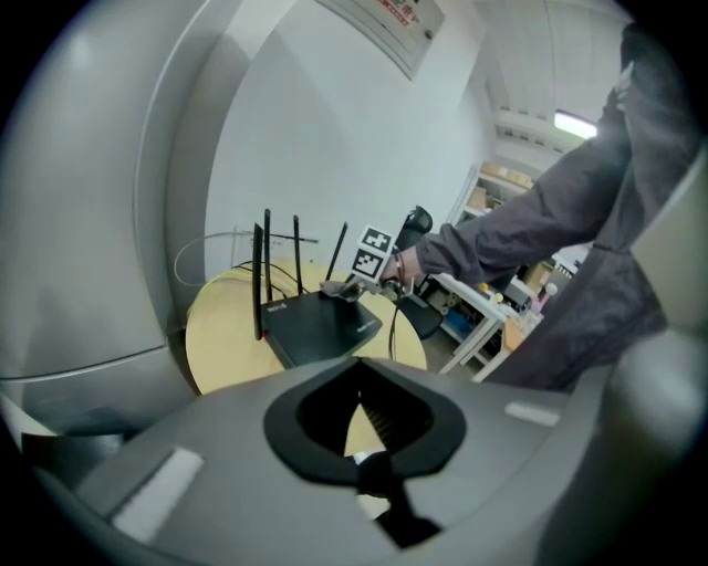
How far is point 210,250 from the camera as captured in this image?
0.420 m

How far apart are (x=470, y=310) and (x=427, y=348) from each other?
0.812m

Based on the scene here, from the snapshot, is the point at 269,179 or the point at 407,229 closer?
the point at 269,179

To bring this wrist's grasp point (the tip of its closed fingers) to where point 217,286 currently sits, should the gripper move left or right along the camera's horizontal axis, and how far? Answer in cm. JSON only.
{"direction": "left", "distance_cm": 34.1}

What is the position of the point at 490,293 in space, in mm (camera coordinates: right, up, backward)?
(1243, -117, -1316)

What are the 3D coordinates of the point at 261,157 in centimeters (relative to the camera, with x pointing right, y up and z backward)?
(-26.9, 34.9, -36.9)

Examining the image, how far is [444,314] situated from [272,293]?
207.5 centimetres

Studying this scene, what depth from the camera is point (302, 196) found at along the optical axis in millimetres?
509

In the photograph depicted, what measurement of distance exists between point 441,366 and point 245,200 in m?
1.938

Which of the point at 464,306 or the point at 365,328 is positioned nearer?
the point at 365,328

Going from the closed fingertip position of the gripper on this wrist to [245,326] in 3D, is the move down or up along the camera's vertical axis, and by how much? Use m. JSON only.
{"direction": "down", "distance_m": 0.037}

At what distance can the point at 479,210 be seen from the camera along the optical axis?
1473 millimetres

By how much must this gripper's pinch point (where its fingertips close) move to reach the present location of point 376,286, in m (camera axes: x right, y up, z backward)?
(0.033, 0.041, -0.235)

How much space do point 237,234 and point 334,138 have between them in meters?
0.443

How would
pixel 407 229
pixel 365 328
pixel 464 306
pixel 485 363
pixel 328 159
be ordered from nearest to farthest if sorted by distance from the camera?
pixel 365 328
pixel 328 159
pixel 407 229
pixel 485 363
pixel 464 306

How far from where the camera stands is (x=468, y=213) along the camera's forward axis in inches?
61.83

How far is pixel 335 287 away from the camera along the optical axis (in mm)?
428

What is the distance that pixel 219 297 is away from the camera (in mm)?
310

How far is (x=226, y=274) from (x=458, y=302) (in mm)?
2255

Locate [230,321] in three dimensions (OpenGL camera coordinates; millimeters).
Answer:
(-250, -80, -280)

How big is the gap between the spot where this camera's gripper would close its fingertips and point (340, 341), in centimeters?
21.1

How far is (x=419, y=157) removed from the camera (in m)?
0.729

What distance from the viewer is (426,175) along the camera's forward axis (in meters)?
0.845

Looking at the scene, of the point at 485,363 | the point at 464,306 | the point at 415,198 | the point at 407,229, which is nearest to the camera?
the point at 415,198

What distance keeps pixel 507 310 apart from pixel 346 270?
1440mm

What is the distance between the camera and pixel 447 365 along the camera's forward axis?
1316 mm

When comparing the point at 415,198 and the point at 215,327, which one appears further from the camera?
the point at 415,198
